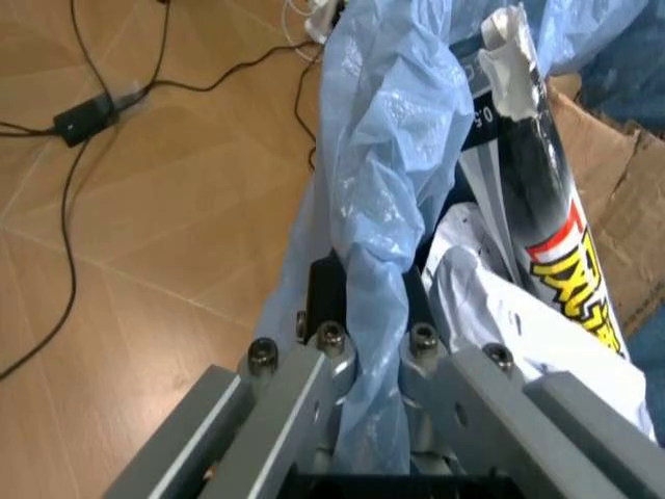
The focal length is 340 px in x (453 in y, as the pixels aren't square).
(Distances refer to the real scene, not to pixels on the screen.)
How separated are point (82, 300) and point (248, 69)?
0.669 meters

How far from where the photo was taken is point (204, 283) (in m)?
0.790

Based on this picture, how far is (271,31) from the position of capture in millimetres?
1139

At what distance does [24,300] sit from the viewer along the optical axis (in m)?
0.655

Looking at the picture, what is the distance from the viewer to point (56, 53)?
0.838m

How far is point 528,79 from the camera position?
0.124m

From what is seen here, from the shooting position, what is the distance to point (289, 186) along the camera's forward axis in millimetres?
961

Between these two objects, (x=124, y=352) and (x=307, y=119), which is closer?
(x=124, y=352)

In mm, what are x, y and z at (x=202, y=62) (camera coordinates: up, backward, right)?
(418, -991, -385)

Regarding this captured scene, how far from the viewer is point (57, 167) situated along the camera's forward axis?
2.471ft

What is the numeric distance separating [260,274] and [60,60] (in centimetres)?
64.3

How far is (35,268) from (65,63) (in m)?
0.417

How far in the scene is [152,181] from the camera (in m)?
0.821

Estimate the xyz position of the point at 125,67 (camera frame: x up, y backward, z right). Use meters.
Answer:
(0.370, -0.894, -0.555)

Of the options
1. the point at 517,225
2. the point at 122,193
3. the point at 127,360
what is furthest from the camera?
the point at 122,193

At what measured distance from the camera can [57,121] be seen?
76.4 cm

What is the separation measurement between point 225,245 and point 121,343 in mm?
274

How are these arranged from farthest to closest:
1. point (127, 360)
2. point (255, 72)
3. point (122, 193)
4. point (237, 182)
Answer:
point (255, 72) > point (237, 182) > point (122, 193) > point (127, 360)

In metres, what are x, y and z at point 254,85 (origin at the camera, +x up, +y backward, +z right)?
(0.382, -1.035, -0.240)

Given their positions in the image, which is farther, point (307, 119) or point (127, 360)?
point (307, 119)

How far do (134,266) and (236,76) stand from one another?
52.8 cm

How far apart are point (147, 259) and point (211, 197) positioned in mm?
193
